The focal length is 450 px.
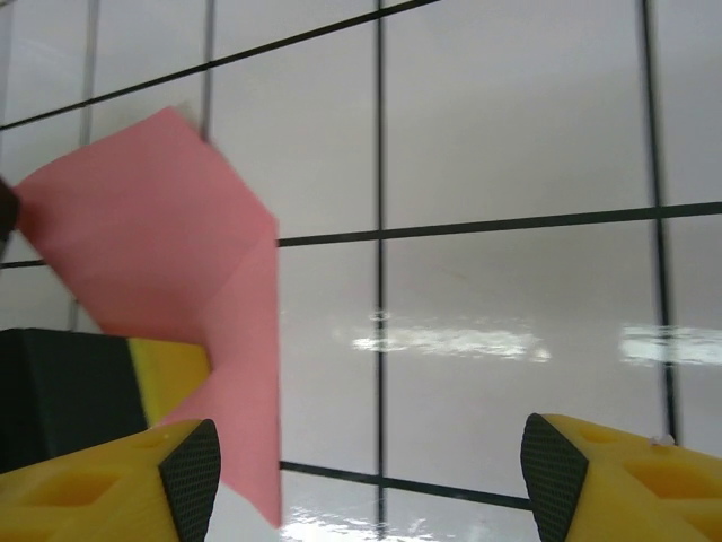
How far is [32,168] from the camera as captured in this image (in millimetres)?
297

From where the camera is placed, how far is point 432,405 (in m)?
0.17

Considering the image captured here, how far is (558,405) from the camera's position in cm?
15.5

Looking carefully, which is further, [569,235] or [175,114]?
[175,114]

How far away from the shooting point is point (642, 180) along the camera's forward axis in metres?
0.15

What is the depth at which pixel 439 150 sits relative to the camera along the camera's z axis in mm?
181

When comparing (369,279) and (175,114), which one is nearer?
(369,279)

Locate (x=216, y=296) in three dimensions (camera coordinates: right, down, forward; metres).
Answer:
(-0.072, 0.010, 0.222)

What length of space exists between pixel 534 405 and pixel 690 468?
9.4cm

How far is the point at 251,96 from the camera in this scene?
0.22 metres

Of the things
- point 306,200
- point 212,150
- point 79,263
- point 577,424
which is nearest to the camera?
point 577,424

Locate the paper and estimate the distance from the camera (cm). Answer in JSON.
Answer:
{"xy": [169, 248], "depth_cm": 23.8}

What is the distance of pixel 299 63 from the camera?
21.3 cm

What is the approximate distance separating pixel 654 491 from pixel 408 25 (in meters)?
0.19

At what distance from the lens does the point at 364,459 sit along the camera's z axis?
18.2 cm

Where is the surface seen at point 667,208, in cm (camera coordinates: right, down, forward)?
(10.2, -2.2, 14.6)

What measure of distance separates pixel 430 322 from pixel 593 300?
5.9 cm
